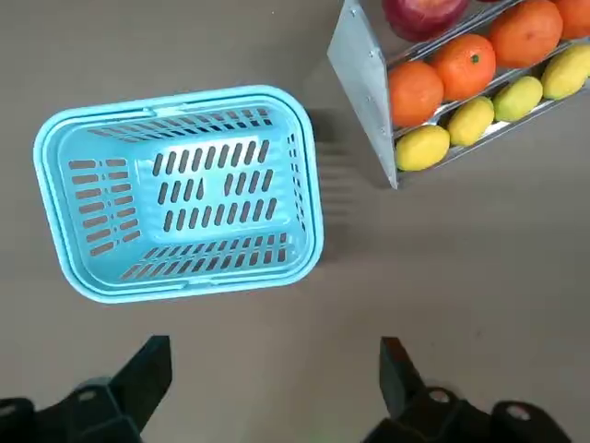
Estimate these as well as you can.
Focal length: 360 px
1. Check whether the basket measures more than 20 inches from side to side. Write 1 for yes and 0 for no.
0
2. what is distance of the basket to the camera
The basket is at a depth of 16.3 inches.
